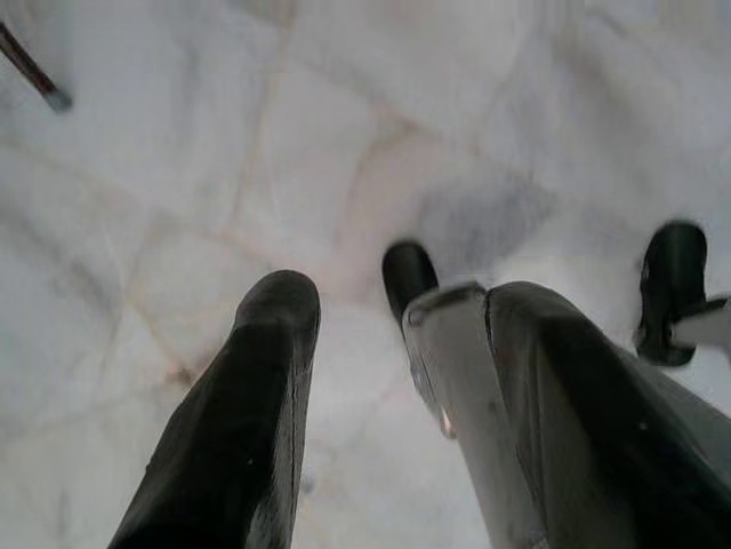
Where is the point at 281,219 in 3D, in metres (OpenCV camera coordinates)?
(-0.123, -0.081, 0.634)

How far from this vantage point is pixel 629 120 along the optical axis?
0.590m

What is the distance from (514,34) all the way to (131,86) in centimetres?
50.2

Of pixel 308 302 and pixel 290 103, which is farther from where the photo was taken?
pixel 290 103

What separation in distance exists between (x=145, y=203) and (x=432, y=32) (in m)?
0.445

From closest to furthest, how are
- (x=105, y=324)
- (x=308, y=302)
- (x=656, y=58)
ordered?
(x=308, y=302) < (x=656, y=58) < (x=105, y=324)

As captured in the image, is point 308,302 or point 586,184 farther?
point 586,184

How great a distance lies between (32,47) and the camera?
23.78 inches

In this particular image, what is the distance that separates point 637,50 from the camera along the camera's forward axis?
575mm

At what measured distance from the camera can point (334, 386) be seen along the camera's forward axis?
2.211 feet

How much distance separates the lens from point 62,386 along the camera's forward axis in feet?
2.320

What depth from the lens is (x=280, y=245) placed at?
2.103ft

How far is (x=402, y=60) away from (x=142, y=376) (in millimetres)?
584

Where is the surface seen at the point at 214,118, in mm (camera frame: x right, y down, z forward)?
(-209, -213, 612)

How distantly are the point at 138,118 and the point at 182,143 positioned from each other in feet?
0.219

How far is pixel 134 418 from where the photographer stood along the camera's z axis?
709 mm

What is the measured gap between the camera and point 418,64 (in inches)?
23.18

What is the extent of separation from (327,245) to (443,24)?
32.0 centimetres

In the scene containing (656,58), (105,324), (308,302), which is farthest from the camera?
(105,324)

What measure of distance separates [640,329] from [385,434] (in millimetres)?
385

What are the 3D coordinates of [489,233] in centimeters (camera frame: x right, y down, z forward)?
(15.9, -6.0, 62.4)

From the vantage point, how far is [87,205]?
644mm
